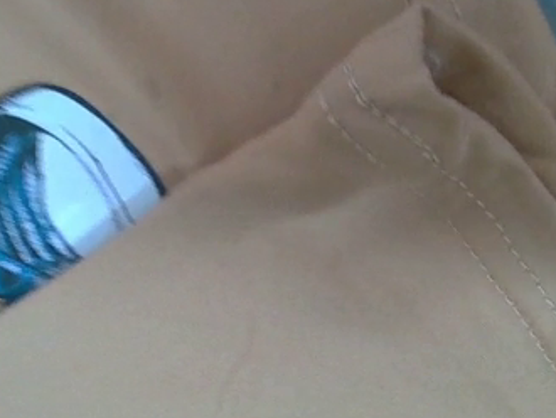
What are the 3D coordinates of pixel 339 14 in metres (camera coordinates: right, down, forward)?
(0.011, -0.035, 0.117)

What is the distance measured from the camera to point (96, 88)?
5.04 inches

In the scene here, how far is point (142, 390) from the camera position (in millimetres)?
147

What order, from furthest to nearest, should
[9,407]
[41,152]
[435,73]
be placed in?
[9,407] → [41,152] → [435,73]

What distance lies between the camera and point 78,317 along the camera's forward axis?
0.472 ft

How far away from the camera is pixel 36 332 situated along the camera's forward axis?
0.482 ft

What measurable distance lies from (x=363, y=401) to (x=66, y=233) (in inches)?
2.83

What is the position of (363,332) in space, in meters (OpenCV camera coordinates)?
(0.017, 0.025, 0.134)

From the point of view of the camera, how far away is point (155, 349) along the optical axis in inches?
5.63

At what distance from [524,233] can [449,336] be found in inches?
1.02

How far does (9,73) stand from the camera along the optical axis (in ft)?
0.427

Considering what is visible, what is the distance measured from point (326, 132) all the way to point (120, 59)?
0.138 feet

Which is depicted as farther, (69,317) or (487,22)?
(69,317)

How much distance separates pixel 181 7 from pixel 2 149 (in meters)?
0.048

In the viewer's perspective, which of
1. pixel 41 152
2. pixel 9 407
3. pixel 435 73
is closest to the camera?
pixel 435 73

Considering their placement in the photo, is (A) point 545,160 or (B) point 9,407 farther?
(B) point 9,407

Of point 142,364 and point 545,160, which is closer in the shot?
point 545,160

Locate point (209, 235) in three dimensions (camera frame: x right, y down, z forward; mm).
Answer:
(-14, 5, 133)

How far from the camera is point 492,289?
127mm

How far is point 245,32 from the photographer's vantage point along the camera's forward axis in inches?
4.74

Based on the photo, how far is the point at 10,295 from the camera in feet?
0.475

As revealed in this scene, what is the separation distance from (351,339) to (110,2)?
0.081m

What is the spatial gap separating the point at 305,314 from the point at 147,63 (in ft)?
0.193
